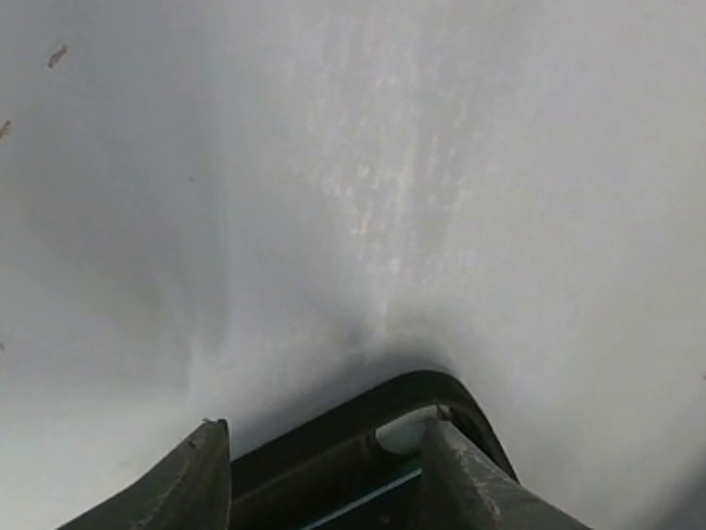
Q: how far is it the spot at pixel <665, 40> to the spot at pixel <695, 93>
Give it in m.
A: 0.014 m
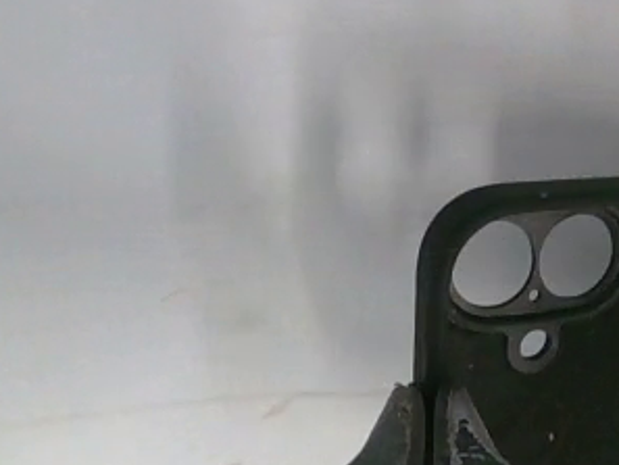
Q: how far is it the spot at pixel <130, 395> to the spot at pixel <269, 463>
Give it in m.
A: 0.038 m
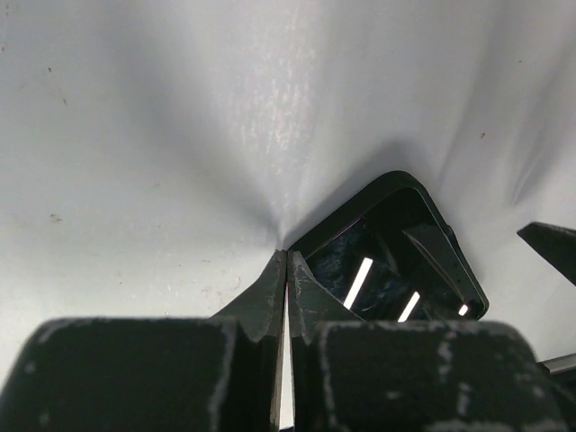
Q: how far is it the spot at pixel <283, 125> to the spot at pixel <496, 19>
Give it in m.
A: 0.090 m
